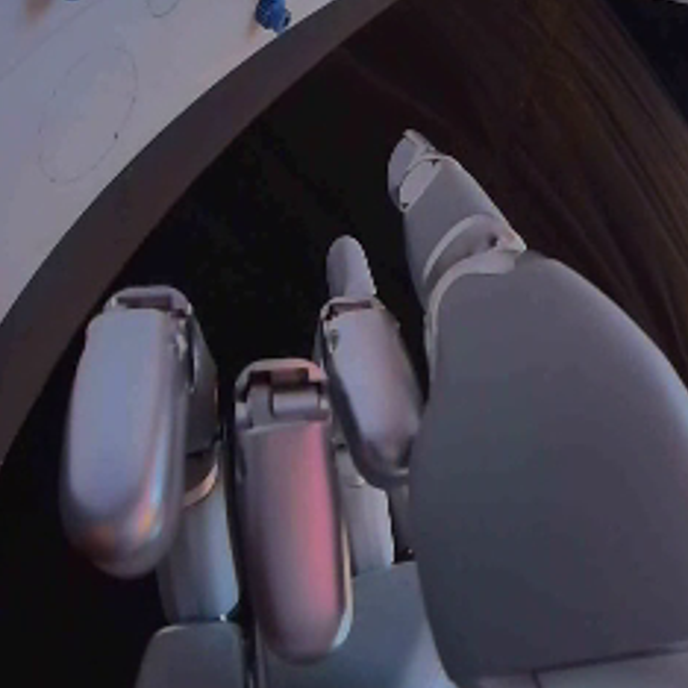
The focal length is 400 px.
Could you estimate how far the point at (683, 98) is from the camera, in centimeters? 183.8 centimeters.
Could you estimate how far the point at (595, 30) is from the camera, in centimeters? 157.8 centimeters.
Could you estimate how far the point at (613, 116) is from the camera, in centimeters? 127.9 centimeters.
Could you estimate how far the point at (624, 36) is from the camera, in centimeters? 185.8 centimeters.
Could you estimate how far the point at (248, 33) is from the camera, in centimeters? 25.4 centimeters.
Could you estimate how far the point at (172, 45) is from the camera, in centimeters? 19.6 centimeters.
